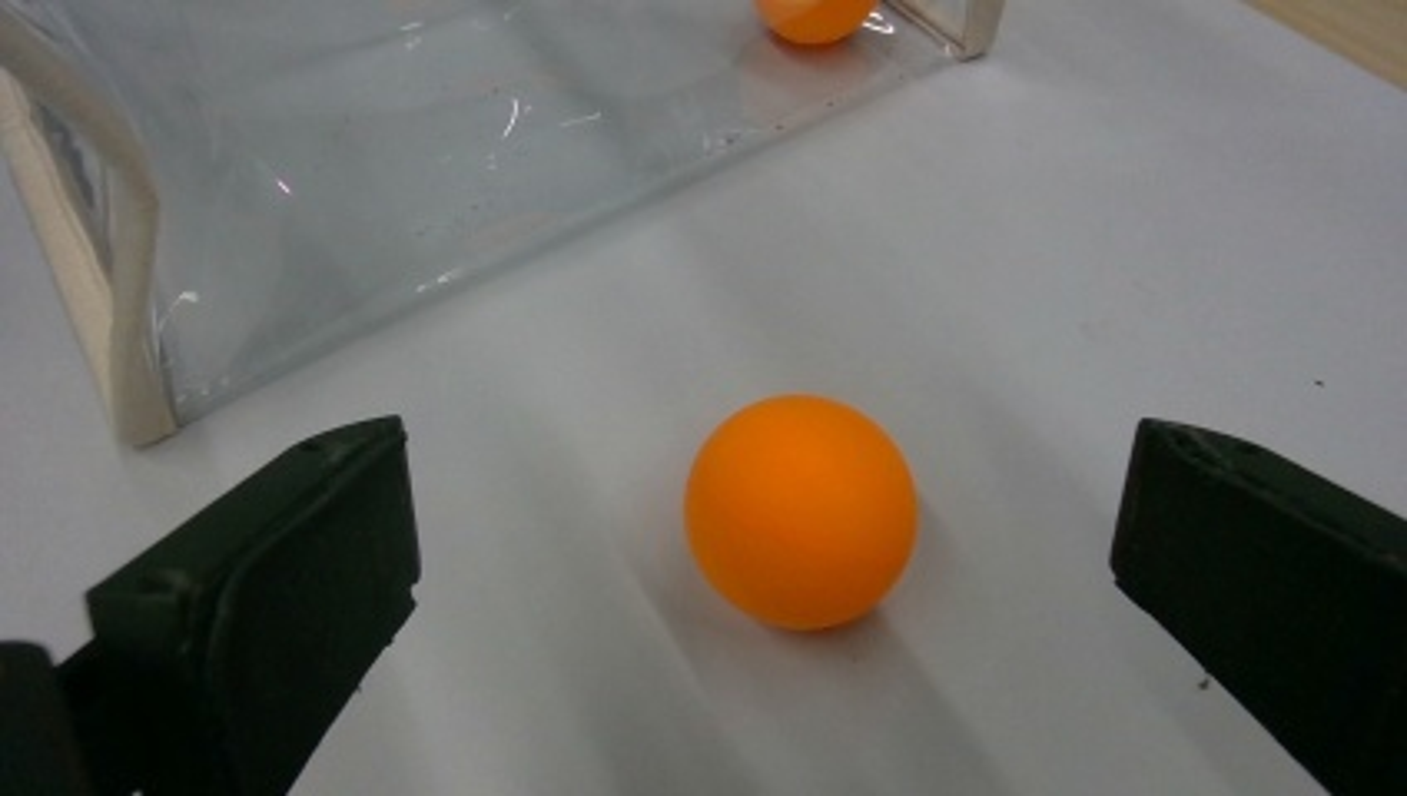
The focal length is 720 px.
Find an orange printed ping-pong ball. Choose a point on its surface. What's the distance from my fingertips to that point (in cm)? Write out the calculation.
Where the fingertips would meet: at (759, 439), depth ≈ 11.2 cm
Orange printed ping-pong ball: at (798, 495), depth ≈ 10.9 cm
Forward = object depth - fingertip depth = 10.9 - 11.2 = -0.3 cm
Right of the fingertips ≈ 0.6 cm
Down from the fingertips ≈ 0.8 cm
Straight-line distance = √(forward² + right² + down²) = √((-0.3)² + 0.6² + 0.8²) = 1.0 cm
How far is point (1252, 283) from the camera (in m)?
0.174
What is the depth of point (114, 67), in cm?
21.6
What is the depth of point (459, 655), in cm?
13.1
